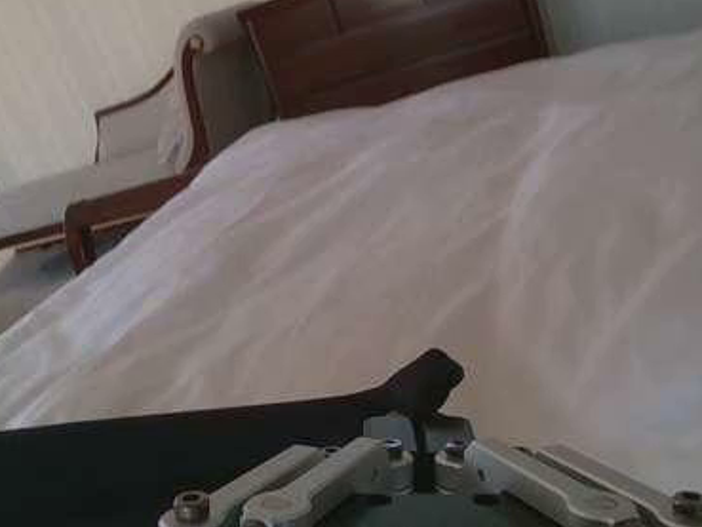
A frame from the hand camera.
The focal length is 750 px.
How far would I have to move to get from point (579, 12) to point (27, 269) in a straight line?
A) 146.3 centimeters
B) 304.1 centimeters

B

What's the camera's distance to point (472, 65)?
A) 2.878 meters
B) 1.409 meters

A

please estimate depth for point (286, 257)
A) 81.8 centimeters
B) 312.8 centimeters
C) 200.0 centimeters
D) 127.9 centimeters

A

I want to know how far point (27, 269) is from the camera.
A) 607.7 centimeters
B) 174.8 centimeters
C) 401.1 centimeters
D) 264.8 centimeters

C

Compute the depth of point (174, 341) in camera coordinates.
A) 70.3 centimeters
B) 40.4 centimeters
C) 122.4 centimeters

A

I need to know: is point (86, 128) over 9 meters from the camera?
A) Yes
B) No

B

